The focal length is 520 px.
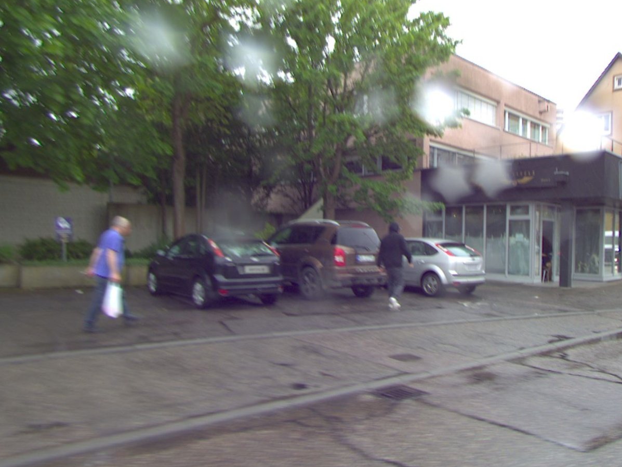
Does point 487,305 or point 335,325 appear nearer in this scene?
point 335,325

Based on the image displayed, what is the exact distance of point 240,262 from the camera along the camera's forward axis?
33.6 feet

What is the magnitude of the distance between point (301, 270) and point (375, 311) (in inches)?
104

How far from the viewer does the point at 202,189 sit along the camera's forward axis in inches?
803

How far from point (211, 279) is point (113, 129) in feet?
20.6

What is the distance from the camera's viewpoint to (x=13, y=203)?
1826cm

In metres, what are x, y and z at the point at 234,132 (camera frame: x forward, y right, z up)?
(20.27, -2.88, 3.73)

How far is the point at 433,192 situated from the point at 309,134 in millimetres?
5567

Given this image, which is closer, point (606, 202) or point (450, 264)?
point (450, 264)

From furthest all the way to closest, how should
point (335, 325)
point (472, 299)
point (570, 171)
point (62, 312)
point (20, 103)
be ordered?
1. point (570, 171)
2. point (472, 299)
3. point (20, 103)
4. point (62, 312)
5. point (335, 325)

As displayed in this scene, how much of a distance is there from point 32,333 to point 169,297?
415 cm

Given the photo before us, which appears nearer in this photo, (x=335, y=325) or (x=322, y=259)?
(x=335, y=325)

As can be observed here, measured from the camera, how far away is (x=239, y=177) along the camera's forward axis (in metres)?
23.6

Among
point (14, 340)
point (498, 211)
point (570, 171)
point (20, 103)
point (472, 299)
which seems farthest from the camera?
point (498, 211)

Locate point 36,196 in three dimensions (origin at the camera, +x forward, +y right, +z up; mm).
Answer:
(18663, -9227, 1177)

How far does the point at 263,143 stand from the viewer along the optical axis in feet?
76.9

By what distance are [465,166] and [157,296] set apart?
495 inches

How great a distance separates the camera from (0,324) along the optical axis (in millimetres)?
8679

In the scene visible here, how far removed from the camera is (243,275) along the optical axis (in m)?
10.2

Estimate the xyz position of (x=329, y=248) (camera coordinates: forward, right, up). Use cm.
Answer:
(1150, 43, -33)

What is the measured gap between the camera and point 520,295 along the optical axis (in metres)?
13.6

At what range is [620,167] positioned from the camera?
635 inches

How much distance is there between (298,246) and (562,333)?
20.2ft
